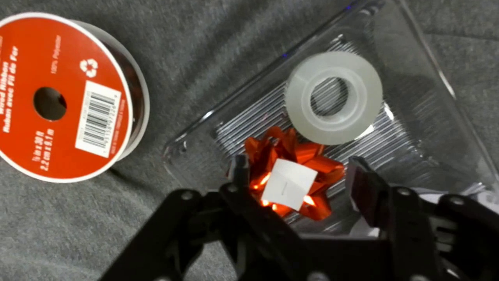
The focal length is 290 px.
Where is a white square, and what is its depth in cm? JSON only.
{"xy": [291, 178], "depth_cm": 16.5}
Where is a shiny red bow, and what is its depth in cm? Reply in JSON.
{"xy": [278, 145], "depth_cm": 16.7}
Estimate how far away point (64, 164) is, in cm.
17.6
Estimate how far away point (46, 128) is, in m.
0.171
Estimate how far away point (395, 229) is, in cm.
9.2
